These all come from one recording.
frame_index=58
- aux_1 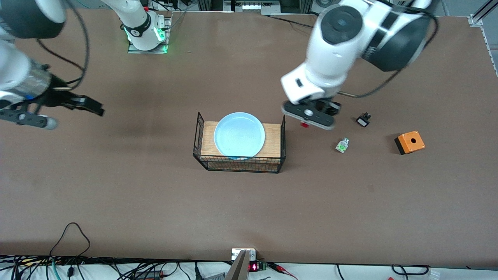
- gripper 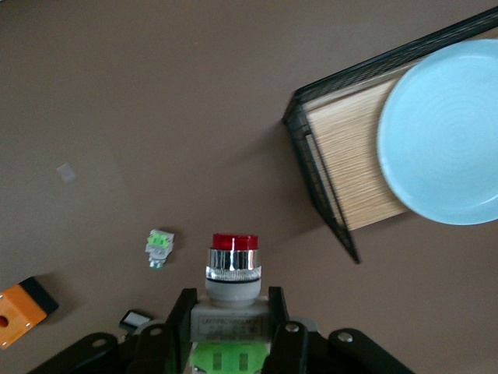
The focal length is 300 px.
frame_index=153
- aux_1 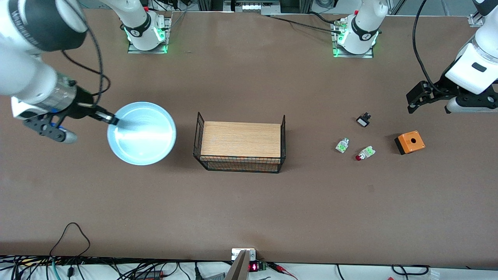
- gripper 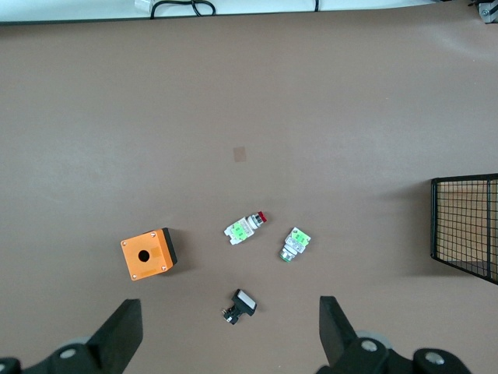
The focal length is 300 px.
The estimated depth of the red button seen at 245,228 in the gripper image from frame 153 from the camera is 58.3 cm.
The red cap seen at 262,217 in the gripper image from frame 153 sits 58.5 cm from the camera.
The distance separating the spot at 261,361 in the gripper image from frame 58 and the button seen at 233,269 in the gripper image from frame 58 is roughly 4.3 cm.
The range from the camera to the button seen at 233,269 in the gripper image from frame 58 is 14.6 cm.
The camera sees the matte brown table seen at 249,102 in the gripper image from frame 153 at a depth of 60.6 cm.
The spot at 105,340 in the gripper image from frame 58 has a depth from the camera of 10.8 cm.
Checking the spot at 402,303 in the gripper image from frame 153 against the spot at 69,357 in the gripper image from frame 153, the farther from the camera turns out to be the spot at 402,303 in the gripper image from frame 153.
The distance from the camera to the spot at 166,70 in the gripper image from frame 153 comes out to 61.5 cm.
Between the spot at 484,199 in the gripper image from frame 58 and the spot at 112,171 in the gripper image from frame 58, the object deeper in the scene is the spot at 112,171 in the gripper image from frame 58.
